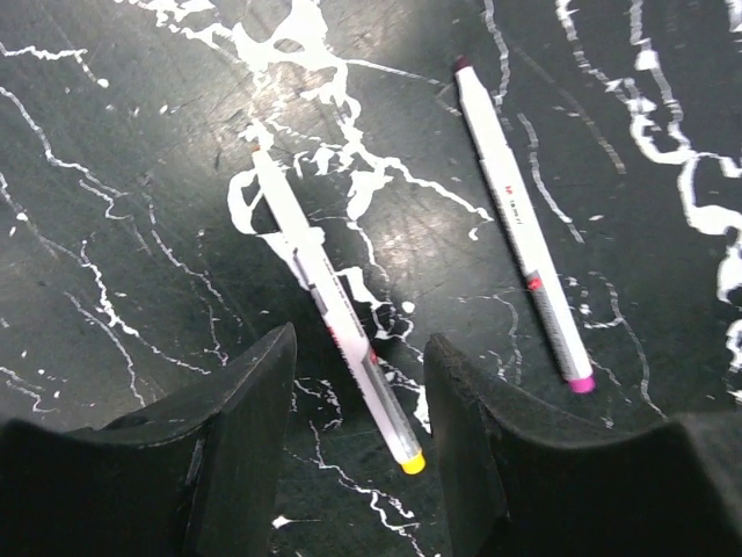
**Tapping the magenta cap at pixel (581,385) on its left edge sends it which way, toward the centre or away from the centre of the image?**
away from the centre

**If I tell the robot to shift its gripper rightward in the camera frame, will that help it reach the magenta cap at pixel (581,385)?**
yes

